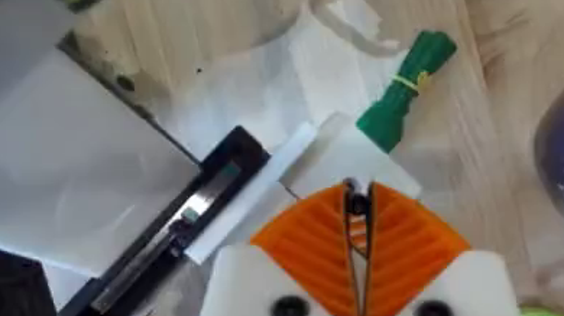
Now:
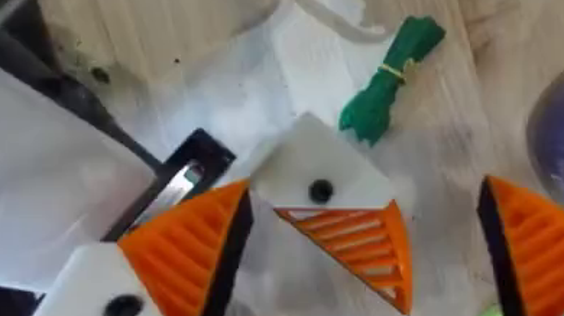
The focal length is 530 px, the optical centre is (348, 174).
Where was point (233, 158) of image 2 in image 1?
[269, 155]
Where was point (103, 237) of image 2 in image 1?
[150, 230]
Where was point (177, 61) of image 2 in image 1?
[199, 70]
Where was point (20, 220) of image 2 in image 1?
[83, 210]
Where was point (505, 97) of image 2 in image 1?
[513, 109]
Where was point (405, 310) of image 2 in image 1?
moved
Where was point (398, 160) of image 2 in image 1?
[410, 169]
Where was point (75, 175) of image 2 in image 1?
[131, 170]
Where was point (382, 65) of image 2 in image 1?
[396, 77]
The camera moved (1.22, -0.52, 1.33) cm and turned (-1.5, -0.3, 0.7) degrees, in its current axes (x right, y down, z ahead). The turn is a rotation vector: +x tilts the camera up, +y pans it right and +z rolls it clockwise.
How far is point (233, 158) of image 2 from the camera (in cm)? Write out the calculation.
Same point in image 1: (269, 155)
Lens distortion: small
Without the rotation = (269, 155) rotated by (1.5, 0.3, -0.7) degrees = (271, 142)
Disparity in x = 271 - 233 = 38 px
Pixels from centre = 271 - 348 = -77 px
Depth = (focal length * move right - pixels from centre * move ahead) / disparity = (530 * 1.22 - (-77) * 1.33) / 38 = (646.6 - (-102.41)) / 38 = 749.01 / 38 = 19.7 cm
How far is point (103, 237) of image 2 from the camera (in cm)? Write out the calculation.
Same point in image 1: (150, 230)
Lens distortion: small
Without the rotation = (150, 230) rotated by (1.5, 0.3, -0.7) degrees = (154, 218)
Disparity in x = 154 - 103 = 51 px
Pixels from centre = 154 - 348 = -194 px
Depth = (focal length * move right - pixels from centre * move ahead) / disparity = (530 * 1.22 - (-194) * 1.33) / 51 = (646.6 - (-258.02)) / 51 = 904.62 / 51 = 17.7 cm
